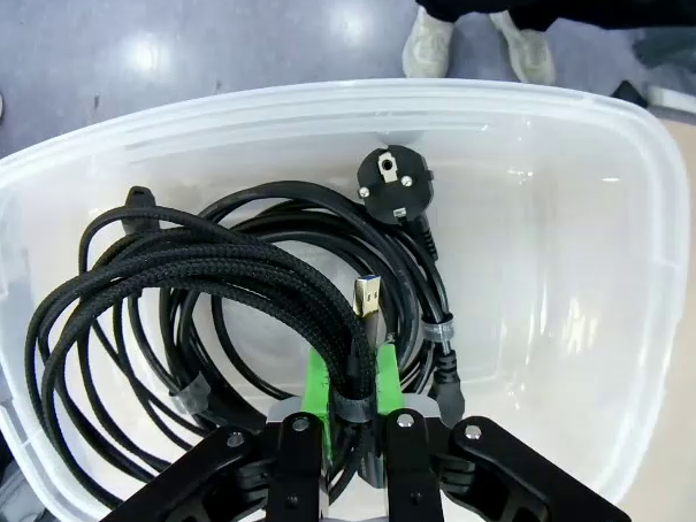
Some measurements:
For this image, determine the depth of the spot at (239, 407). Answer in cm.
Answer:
22.4 centimeters.
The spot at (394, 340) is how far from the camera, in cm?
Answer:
22.1 centimeters.
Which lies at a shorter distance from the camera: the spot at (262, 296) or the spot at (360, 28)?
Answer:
The spot at (262, 296).
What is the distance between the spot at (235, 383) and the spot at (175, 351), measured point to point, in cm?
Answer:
5.1 centimeters.
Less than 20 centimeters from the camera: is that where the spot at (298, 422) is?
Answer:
Yes.
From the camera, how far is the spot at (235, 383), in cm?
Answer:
25.2 centimeters.
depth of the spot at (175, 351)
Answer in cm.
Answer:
21.7 centimeters.
